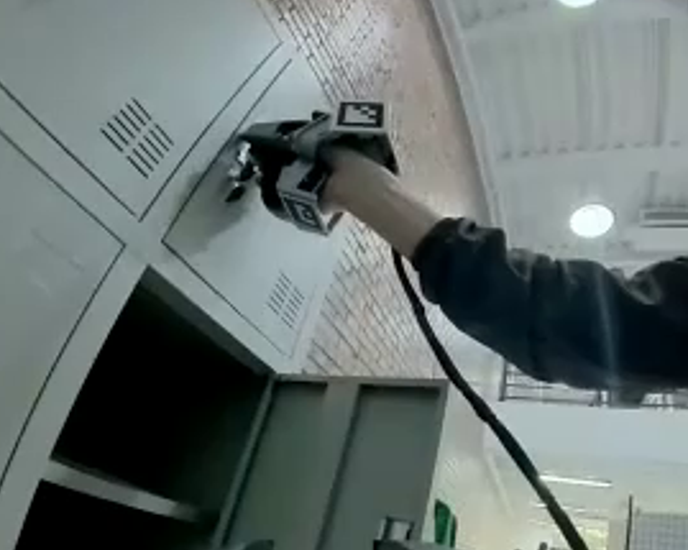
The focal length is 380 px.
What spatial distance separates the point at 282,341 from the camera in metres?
0.552

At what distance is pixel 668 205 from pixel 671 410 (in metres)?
3.275

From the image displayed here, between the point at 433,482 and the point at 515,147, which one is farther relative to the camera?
the point at 515,147

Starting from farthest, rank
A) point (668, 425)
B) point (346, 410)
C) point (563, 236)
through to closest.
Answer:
point (563, 236) → point (668, 425) → point (346, 410)

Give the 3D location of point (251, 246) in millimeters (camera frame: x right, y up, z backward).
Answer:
(-123, 40, -518)

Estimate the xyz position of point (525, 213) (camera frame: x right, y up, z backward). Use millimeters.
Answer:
(3078, 1126, -6394)

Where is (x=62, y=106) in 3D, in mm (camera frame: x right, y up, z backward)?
(-249, 165, -303)

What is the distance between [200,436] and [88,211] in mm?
356

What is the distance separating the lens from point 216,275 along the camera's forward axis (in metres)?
0.454

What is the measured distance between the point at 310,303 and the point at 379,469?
31.0cm

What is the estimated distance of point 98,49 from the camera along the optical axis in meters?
0.337

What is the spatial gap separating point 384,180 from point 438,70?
411.8cm

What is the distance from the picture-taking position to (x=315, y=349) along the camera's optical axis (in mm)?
1410

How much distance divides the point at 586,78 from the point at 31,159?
19.495 ft

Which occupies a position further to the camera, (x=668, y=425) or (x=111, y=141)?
(x=668, y=425)

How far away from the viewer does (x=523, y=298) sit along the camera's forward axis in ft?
1.283

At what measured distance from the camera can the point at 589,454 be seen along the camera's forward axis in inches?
171.79

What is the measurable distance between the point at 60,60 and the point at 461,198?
4146 millimetres

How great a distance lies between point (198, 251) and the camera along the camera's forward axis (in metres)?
0.432

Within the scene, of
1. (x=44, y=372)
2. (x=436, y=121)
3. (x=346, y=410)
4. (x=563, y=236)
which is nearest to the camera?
(x=44, y=372)

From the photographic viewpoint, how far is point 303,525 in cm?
37.0

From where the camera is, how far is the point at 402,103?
2.651 metres

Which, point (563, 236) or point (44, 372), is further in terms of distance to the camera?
point (563, 236)
